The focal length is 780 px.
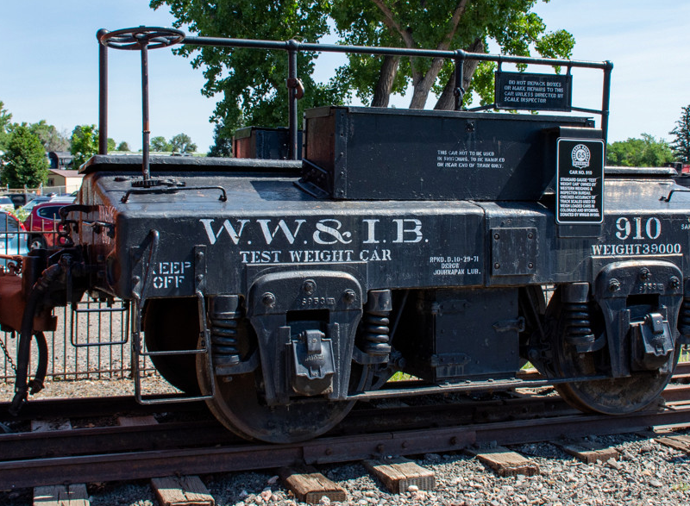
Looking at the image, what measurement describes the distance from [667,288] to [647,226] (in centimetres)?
50

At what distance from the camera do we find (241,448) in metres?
5.16

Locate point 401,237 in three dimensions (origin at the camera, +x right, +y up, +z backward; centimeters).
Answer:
(38, 10, -516)

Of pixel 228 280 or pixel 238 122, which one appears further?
pixel 238 122

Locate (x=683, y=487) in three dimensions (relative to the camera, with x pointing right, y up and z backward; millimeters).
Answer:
(2142, -1486, -4850)

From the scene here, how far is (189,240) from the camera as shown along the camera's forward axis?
15.5 feet

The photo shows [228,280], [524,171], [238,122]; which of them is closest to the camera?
[228,280]

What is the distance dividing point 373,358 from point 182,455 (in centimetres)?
139

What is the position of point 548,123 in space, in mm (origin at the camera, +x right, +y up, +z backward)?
(1519, 968, -5731)

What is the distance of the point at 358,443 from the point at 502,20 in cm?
1542

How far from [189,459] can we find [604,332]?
313 centimetres

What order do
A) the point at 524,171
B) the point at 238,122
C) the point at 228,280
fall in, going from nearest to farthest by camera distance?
the point at 228,280
the point at 524,171
the point at 238,122

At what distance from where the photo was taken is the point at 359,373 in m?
5.66

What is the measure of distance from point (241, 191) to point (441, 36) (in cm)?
1446

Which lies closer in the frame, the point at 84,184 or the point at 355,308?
the point at 355,308

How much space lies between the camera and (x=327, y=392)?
16.8ft

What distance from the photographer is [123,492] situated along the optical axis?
15.7 feet

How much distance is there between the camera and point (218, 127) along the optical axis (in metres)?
19.3

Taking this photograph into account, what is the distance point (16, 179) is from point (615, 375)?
57.8 metres

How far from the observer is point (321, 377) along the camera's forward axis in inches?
195

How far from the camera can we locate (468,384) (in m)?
5.50

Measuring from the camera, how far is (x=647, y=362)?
18.7 ft

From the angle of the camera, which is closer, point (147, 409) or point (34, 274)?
point (34, 274)
